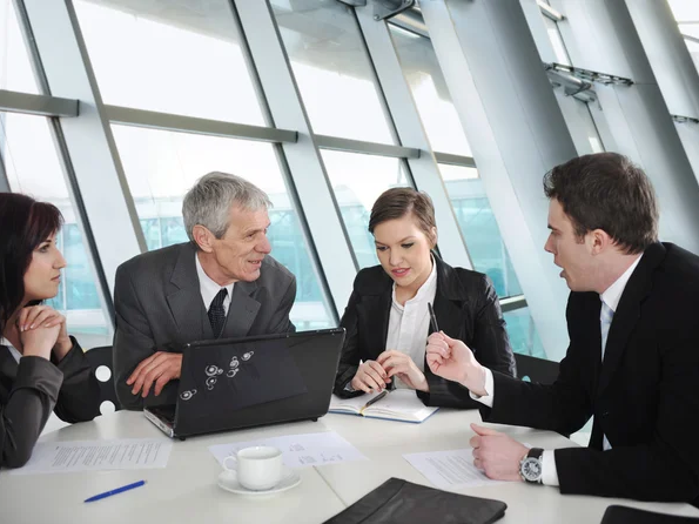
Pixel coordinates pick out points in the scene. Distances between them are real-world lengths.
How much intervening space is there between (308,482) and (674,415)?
2.49 feet

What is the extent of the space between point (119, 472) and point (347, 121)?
4.09m

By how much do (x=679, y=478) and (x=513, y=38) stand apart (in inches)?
145

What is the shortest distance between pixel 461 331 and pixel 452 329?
3 centimetres

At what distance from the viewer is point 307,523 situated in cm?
110

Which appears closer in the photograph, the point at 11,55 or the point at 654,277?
the point at 654,277

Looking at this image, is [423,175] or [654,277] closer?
[654,277]

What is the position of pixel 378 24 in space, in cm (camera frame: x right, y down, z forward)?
(26, -210, 542)

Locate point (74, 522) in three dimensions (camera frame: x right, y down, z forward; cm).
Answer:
(-49, 47, 110)

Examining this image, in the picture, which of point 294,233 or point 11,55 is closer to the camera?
point 11,55

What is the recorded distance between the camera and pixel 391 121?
5.54 meters

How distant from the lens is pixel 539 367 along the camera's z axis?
2.08 meters

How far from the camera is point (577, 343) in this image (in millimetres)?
1669

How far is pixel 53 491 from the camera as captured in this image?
4.08 feet

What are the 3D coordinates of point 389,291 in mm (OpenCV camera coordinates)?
(157, 117, 2410)

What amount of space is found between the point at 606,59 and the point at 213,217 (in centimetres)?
478

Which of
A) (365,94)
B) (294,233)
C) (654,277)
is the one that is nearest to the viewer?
(654,277)

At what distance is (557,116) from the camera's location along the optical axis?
418 centimetres

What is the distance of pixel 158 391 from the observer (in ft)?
6.07

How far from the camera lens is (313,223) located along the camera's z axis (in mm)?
4481

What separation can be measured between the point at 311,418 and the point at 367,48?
4363mm

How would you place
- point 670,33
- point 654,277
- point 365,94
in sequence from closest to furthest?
point 654,277
point 365,94
point 670,33

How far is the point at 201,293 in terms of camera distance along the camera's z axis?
221 centimetres
